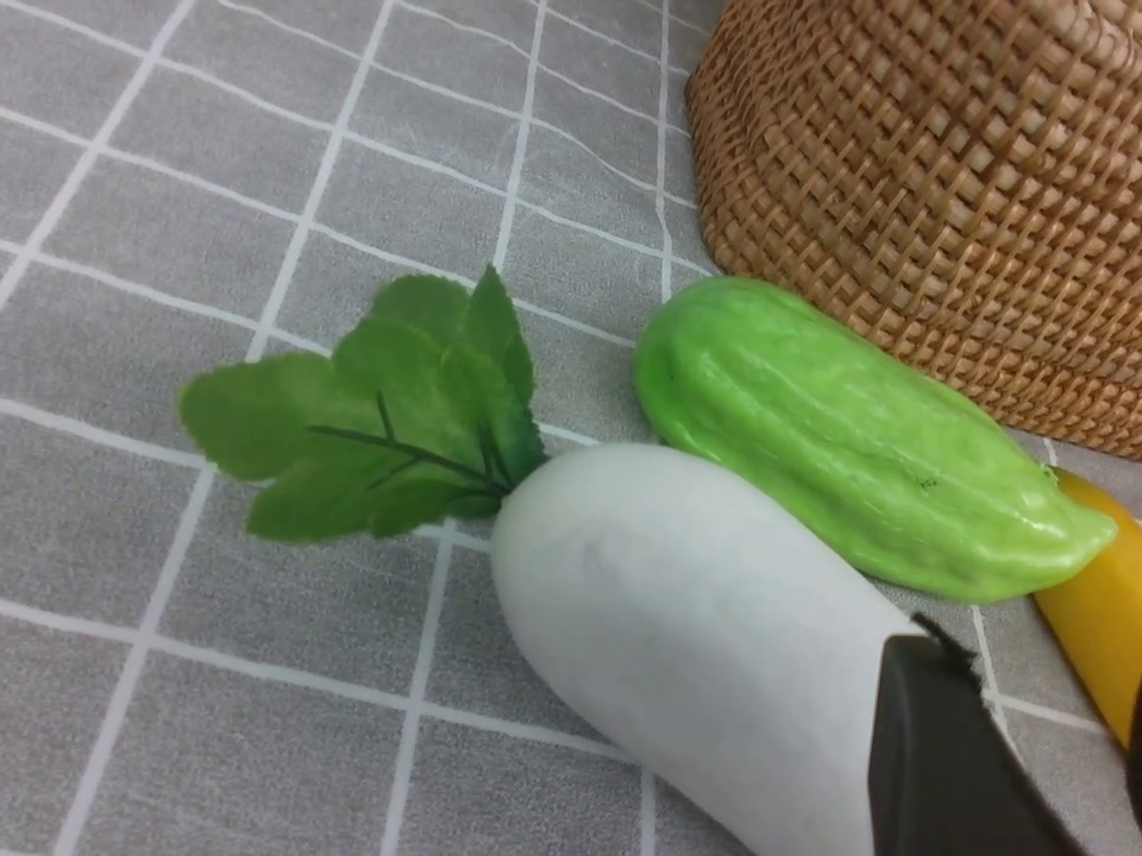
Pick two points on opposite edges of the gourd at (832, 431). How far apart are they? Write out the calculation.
True span ≈ 13.1 cm
Endpoints: (654, 315), (1061, 581)
Span in pixels = √((1061 - 654)² + (581 - 315)²) = 486 px
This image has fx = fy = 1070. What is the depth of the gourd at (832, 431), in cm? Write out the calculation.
Distance = focal length · true span / span in pixels = 1070 · 13.1 / 486 = 28.8 cm
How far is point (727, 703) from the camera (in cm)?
18.8
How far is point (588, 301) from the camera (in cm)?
30.9
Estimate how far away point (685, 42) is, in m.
0.450
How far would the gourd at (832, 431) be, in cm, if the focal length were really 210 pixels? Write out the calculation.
Distance = focal length · true span / span in pixels = 210 · 13.1 / 486 = 5.7 cm
